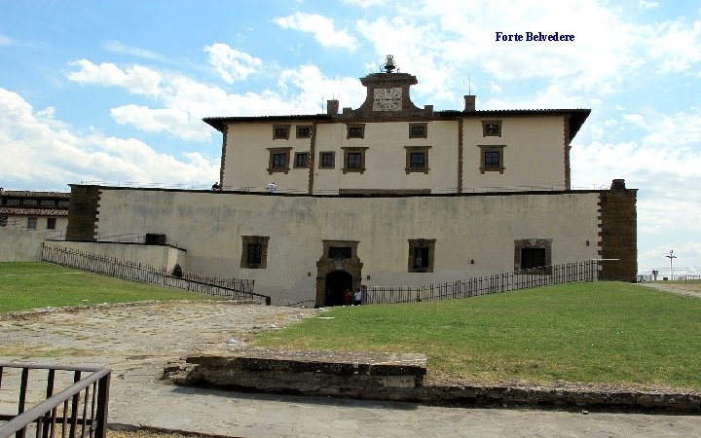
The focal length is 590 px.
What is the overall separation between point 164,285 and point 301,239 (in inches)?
319

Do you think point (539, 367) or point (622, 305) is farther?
point (622, 305)

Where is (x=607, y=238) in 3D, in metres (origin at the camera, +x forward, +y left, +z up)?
(30.62, -13.22, -1.03)

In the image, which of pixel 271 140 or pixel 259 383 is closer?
pixel 259 383

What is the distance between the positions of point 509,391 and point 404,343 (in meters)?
3.47

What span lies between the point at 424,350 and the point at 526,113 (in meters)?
32.8

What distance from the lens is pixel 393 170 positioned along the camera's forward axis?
40781mm

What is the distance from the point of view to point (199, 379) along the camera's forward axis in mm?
7434

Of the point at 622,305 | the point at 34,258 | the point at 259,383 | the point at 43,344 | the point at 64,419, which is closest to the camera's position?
the point at 64,419

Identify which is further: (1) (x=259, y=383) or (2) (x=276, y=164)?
(2) (x=276, y=164)

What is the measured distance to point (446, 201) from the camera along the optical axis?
33.5 m

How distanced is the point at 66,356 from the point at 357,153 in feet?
110

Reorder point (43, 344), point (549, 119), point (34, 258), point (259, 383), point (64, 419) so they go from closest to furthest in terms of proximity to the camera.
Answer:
point (64, 419) < point (259, 383) < point (43, 344) < point (34, 258) < point (549, 119)

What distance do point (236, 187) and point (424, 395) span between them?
3723cm

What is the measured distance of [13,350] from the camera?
9.59 m

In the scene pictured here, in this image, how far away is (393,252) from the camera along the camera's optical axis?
33.8m

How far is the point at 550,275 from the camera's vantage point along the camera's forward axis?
30938mm

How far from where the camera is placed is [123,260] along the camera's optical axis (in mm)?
32531

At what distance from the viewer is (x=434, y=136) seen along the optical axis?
133ft

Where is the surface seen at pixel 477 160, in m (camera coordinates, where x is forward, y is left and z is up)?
(39.31, -8.40, 3.90)

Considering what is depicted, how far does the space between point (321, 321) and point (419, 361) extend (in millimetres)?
8261

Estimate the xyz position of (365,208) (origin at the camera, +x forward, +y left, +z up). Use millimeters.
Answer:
(34562, -877, 594)

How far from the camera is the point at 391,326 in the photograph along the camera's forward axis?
1319 cm
